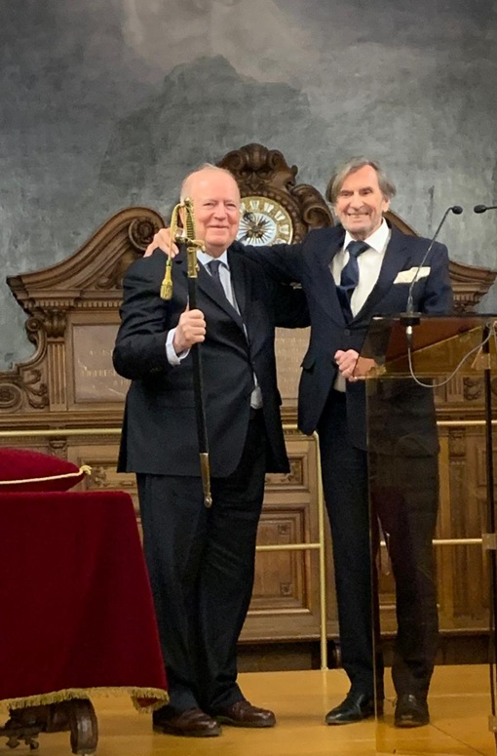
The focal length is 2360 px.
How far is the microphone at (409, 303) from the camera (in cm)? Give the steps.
Edges: (460, 206), (407, 341)
True span parallel to the image plane ≈ 29.0 cm
Span in pixels = √((460 − 407)² + (341 − 206)²) = 145 px
Distance = focal length × true span / span in pixels = 2360 × 29.0 / 145 = 472.0 cm
